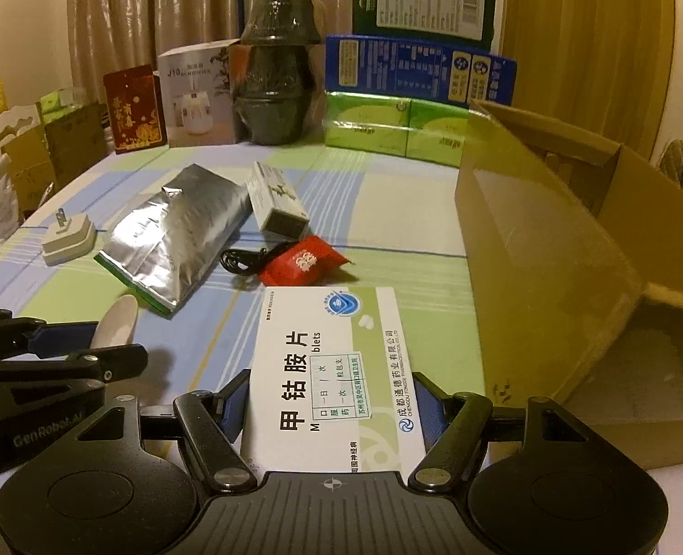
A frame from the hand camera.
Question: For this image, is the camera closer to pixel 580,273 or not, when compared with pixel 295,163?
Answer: yep

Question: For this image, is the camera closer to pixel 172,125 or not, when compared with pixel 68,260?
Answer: nope

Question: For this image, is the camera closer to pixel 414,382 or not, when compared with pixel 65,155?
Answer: yep

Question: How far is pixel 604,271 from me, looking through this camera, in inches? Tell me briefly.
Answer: 3.3 in or so.

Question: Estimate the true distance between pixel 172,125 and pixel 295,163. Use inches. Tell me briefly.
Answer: Somewhere around 10.0 in.

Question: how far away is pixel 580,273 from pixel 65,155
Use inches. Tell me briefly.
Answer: Roughly 52.6 in.

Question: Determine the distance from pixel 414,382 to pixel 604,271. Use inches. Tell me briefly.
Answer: Around 3.2 in.

